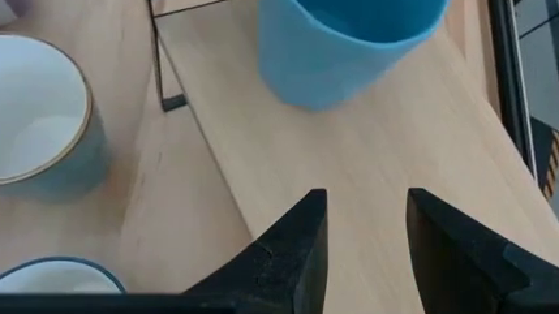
From the viewpoint of this photo, the sloped wooden board seen at (373, 142) is 27 cm away.
The camera's distance to the blue mug seen at (348, 12) comes out to 26 cm.
The 3D distance between the sloped wooden board seen at (373, 142) and the blue mug seen at (348, 12) comes to 9 cm.
The range from the camera to point (299, 119) is 27 cm.
